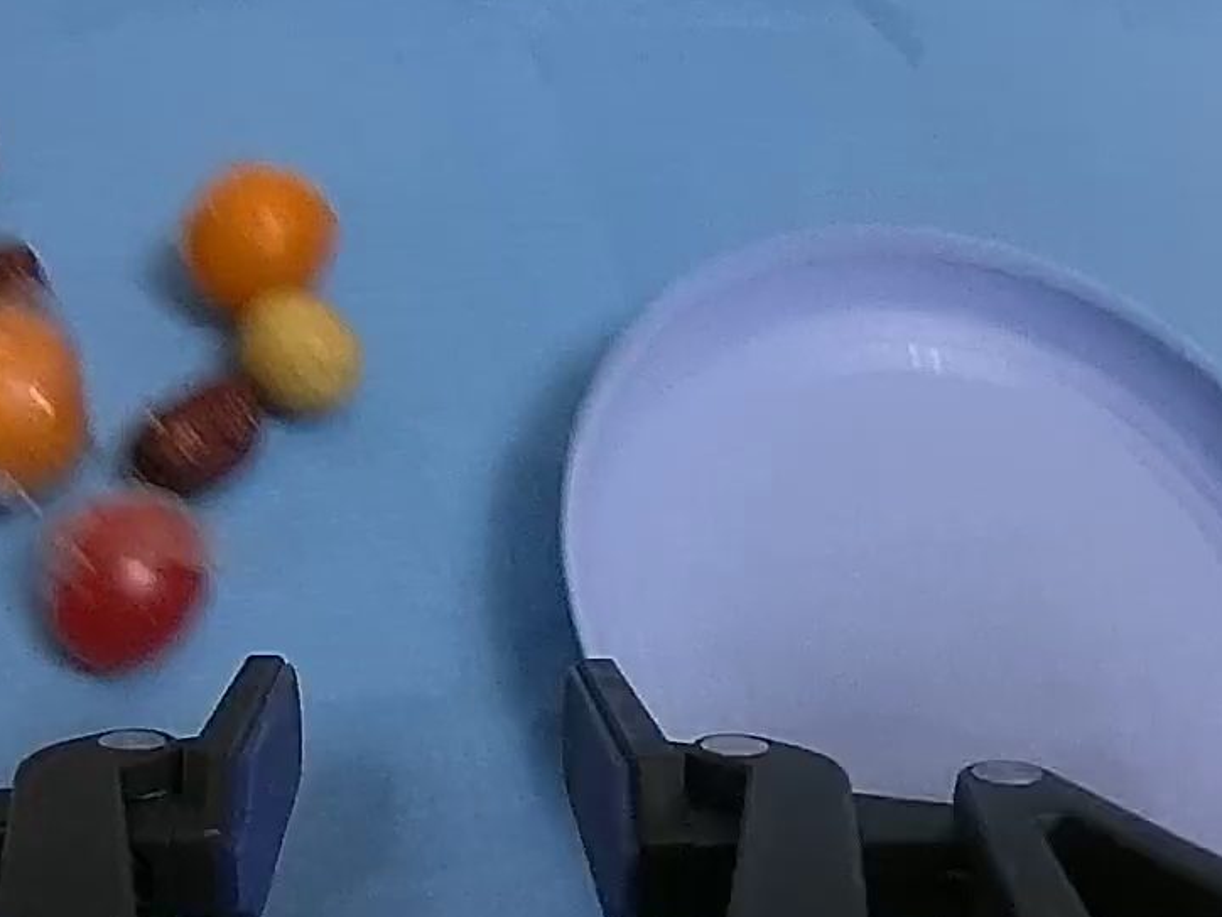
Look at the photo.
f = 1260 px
If I'm looking through this camera, how far away is the plate? Tell me briefly.

The camera sees the plate at a depth of 26.0 centimeters.

Is the orange near (264, 225) small enough across to fit a 1.8 centimeters opening? Answer yes or no.

No

From where this photo was taken, how far away is the orange near (264, 225)? Tell me briefly.

The orange near (264, 225) has a depth from the camera of 27.7 centimeters.

how far is it the plate near (910, 507) to the red fruit near (122, 561)
Tell me briefly.

The 3D distance between the plate near (910, 507) and the red fruit near (122, 561) comes to 16.5 centimeters.

In the real world, how wide is the red fruit near (122, 561)? Tell me briefly.

A gripper closing on the red fruit near (122, 561) needs an opening of about 3.3 centimeters.

